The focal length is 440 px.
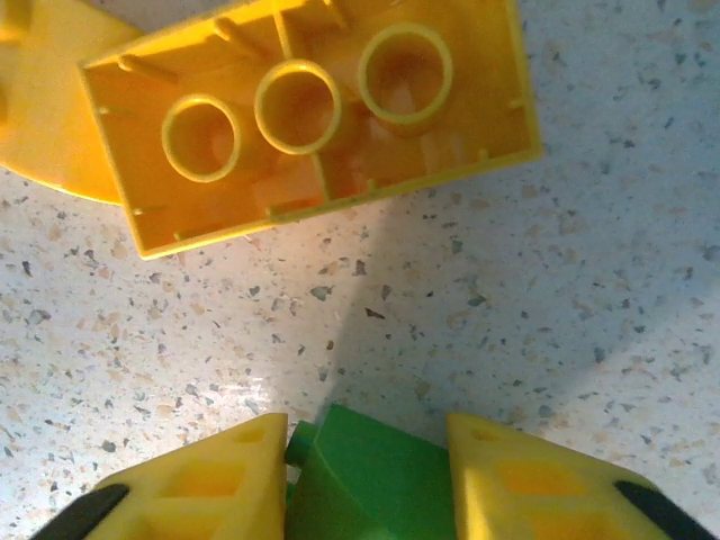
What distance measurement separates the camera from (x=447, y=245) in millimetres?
87

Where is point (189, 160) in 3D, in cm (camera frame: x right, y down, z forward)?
(-2.8, -1.9, 7.1)

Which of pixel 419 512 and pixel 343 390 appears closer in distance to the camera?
pixel 419 512

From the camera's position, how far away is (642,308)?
0.084 metres

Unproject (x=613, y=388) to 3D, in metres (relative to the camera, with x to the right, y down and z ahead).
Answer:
(0.051, 0.023, 0.088)

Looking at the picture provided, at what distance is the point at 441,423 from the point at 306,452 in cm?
3.0

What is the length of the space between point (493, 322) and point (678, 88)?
0.171 ft

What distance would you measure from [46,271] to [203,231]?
56 mm

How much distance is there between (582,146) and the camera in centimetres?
7.9

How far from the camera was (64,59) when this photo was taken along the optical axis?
71mm

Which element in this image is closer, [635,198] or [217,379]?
[635,198]

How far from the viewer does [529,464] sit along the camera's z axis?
0.229 ft

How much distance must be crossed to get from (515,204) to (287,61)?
0.048 m

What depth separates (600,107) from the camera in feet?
0.254

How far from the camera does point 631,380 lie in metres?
0.087

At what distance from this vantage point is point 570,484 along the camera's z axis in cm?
6.8

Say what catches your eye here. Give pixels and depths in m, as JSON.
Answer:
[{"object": "green brick", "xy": [360, 489], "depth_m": 0.075}]

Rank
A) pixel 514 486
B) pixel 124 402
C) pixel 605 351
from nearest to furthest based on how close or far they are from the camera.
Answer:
pixel 514 486
pixel 605 351
pixel 124 402
